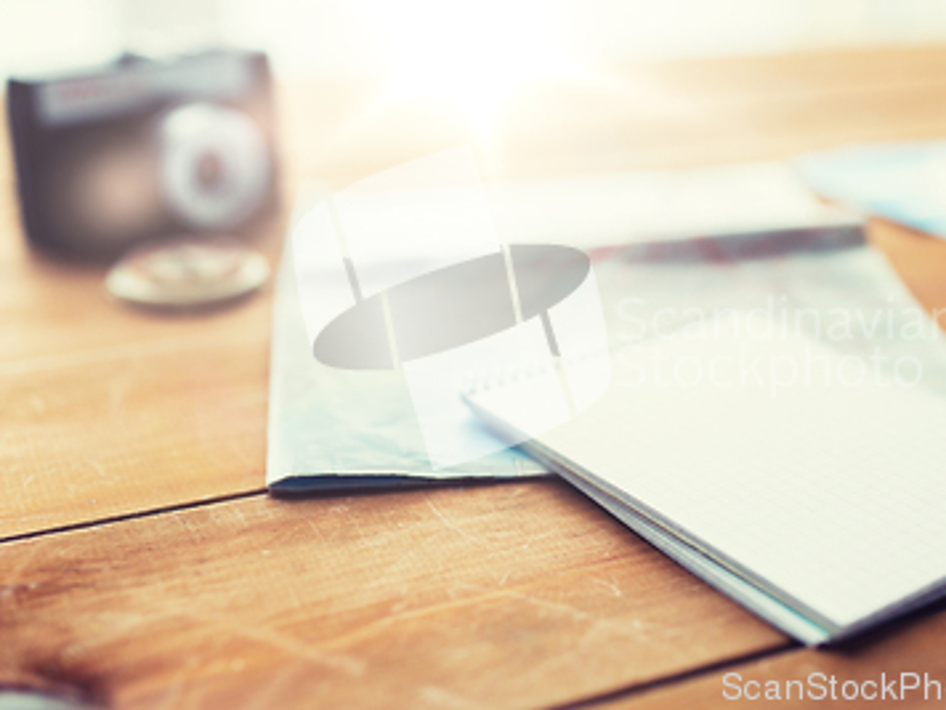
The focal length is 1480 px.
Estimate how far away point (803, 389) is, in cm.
39.8
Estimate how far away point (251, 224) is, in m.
0.530
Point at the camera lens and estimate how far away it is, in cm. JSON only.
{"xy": [213, 166], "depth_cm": 51.2}
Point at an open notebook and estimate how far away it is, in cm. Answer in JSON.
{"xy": [809, 479], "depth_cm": 36.2}
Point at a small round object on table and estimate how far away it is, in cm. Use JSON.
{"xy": [187, 272], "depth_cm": 47.8}
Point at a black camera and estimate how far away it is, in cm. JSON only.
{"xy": [144, 152], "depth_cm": 50.1}
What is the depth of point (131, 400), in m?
0.412
